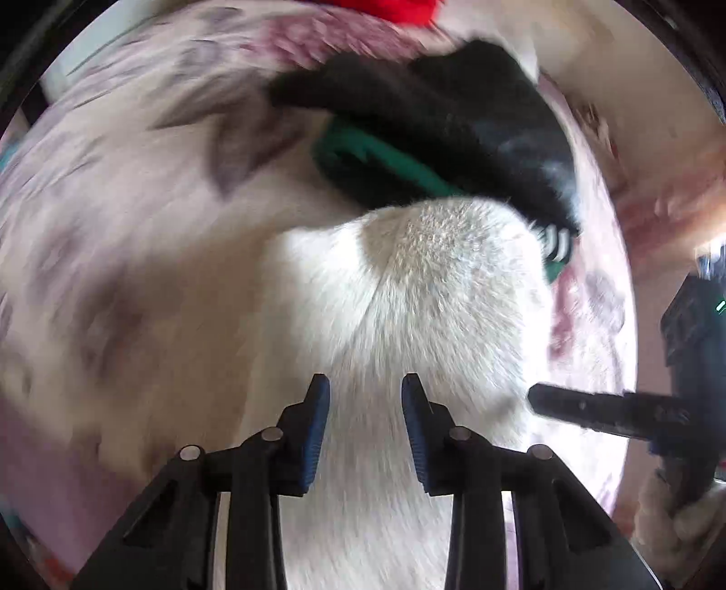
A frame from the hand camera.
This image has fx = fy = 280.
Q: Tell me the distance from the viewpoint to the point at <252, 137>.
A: 10.6 in
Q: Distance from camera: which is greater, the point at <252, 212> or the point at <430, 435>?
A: the point at <252, 212>
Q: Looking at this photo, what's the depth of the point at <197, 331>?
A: 8.1 in
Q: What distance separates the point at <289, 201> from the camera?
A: 10.3 in
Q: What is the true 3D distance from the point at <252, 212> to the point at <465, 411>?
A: 9.8 in
